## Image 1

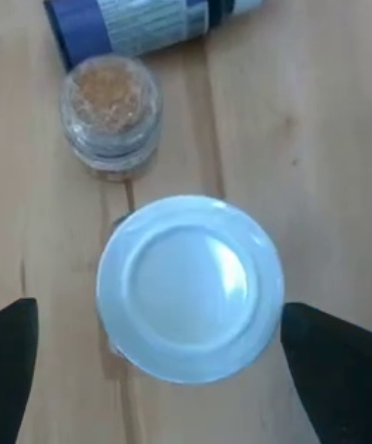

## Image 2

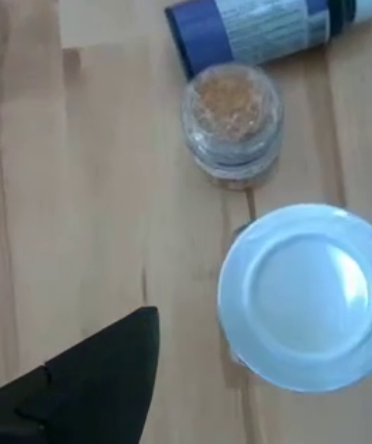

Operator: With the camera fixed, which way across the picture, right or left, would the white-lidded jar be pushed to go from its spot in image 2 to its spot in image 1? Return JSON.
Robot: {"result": "left"}
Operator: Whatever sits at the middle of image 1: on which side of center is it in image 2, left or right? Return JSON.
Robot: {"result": "right"}
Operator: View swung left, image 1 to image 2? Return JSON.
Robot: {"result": "yes"}
